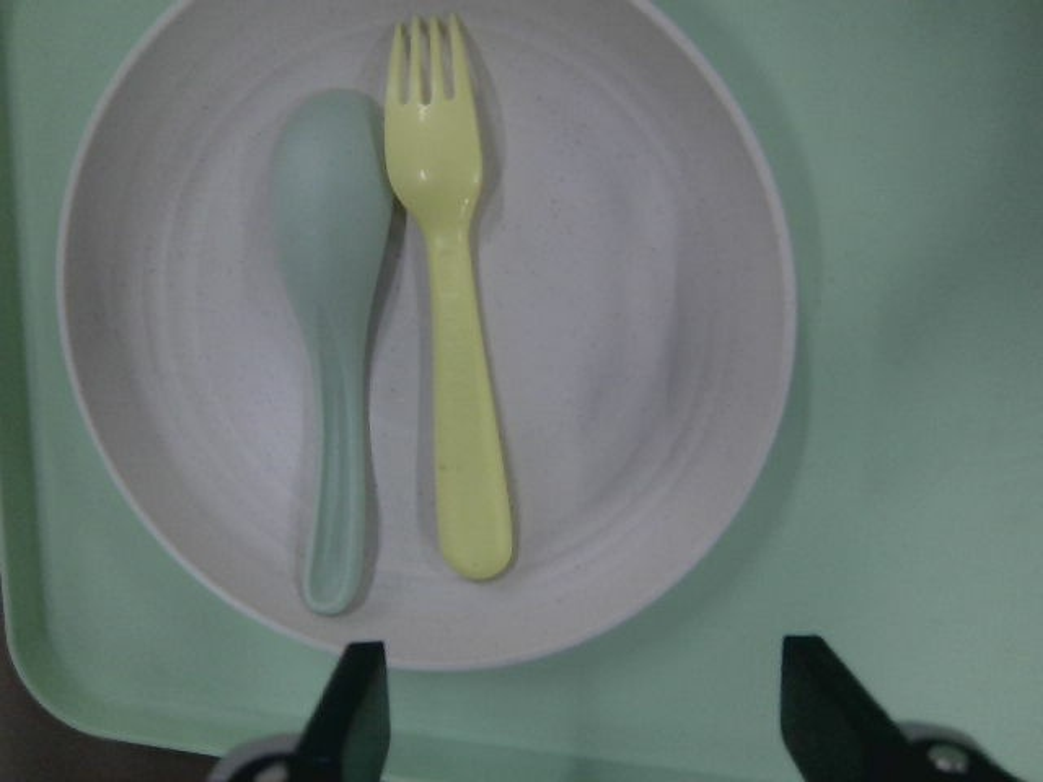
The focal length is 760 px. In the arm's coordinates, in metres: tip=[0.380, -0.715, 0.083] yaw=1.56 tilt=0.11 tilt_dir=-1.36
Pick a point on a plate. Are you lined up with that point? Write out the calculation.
Plate: pixel (631, 245)
Spot straight below the gripper: (590, 552)
Error right in the picture ≈ 0.012 m
Error up in the picture ≈ 0.091 m
Picture right, in the arm's axes = (cos(yaw), sin(yaw)) = (cos(1.56), sin(1.56)) = (0.011, 1.000)
Picture up, in the arm's axes = (-sin(yaw), cos(yaw)) = (-1.000, 0.011)
Move = error right × picture right + error up × picture up = 0.012 × (0.011, 1.000) + 0.091 × (-1.000, 0.011) = (-0.091, 0.013) m
New position = tip + move = (0.380, -0.715) + (-0.091, 0.013) = (0.289, -0.702) m
Length of the move = √((-0.091)² + 0.013²) = 0.092 m
Lined up (within 0.02 m)? 0.092 ≥ 0.02, so no
